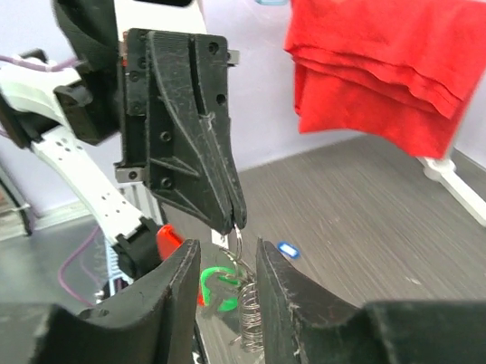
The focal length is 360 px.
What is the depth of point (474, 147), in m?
0.821
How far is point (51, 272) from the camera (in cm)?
71.6
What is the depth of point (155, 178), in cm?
23.2
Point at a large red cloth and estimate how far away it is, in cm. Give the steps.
Position in the image: (391, 61)
Edge pixels: (285, 48), (477, 84)
Apparent size = sqrt((477 - 285)**2 + (84 - 48)**2) = 195 px
True size ~ 30.3 cm
Depth = focal length * true size / apparent size = 360 * 30.3 / 195 = 55.9 cm
